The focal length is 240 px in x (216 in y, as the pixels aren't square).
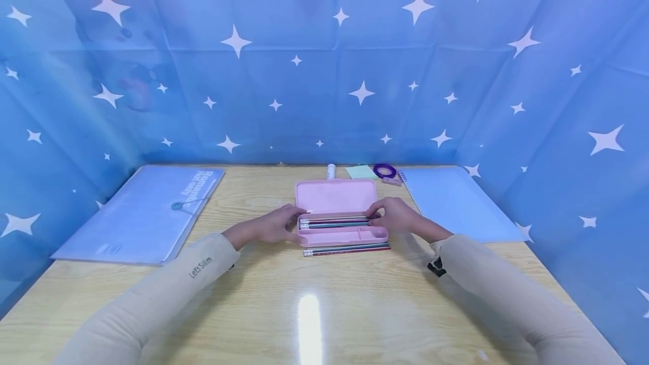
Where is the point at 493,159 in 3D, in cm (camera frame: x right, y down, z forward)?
(48.6, -7.0, 66.2)

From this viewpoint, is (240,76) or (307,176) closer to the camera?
(240,76)

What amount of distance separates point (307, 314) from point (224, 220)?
29.8cm

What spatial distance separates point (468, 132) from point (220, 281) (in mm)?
748

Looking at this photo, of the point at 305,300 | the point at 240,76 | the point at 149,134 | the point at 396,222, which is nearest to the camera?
the point at 305,300

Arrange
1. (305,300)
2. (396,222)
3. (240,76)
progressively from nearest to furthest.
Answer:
(305,300) → (396,222) → (240,76)

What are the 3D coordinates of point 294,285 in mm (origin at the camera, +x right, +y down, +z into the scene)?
(-43, 214, 450)

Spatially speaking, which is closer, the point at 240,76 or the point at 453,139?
the point at 240,76

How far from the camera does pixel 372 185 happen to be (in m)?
0.60

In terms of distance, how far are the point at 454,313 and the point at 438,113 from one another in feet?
1.70

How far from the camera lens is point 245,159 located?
2.337ft

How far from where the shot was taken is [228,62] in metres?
0.53

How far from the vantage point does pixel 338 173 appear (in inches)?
28.13

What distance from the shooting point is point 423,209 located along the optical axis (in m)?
0.60

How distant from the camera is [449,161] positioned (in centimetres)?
74.9

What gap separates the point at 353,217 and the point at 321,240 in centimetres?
11.4

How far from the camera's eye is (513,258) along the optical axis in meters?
0.50

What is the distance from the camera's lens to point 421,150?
72.1cm

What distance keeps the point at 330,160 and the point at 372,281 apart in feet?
1.31

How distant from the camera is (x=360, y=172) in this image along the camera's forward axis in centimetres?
71.8

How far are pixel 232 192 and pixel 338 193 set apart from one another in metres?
0.28

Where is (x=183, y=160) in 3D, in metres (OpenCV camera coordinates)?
(-0.396, -0.072, 0.706)

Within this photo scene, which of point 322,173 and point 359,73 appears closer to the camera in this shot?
point 359,73
